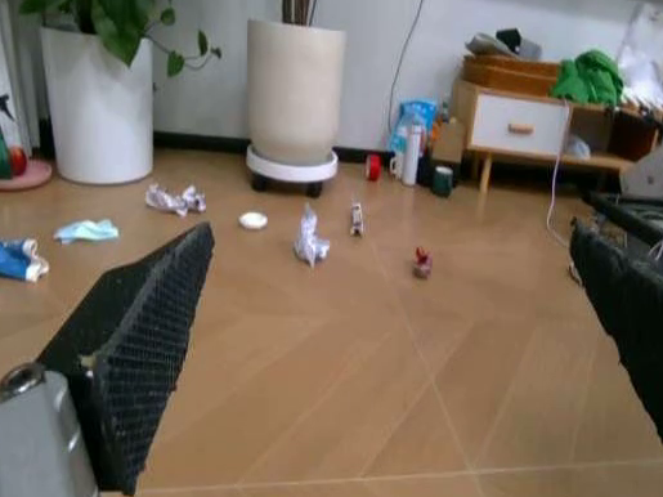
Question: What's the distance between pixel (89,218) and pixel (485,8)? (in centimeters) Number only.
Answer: 187

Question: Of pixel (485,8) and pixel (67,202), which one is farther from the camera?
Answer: pixel (485,8)

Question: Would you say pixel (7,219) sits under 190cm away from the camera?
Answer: yes

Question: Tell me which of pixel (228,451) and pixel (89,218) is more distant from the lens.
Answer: pixel (89,218)

